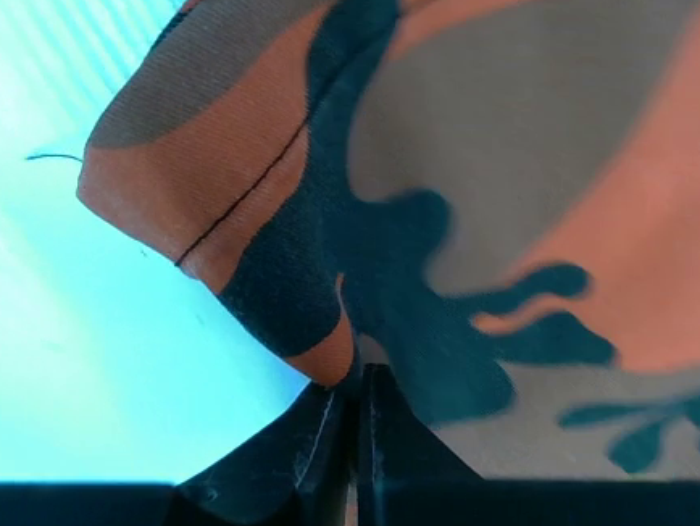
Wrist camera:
Please give distance of pixel (615, 247) from pixel (347, 257). In centimeters, please.
5.9 centimetres

Looking at this photo, what's the depth of pixel (179, 126) in centimeters?
11.6 centimetres

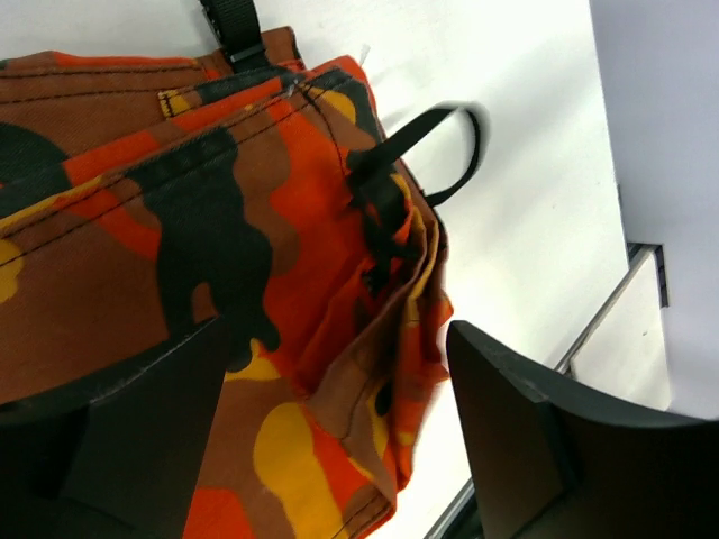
Please give distance of pixel (322, 179) from pixel (579, 203). In centimeters, please.
29.4 centimetres

Looking at this photo, what's the depth of pixel (302, 88) in centimeters?
16.9 centimetres

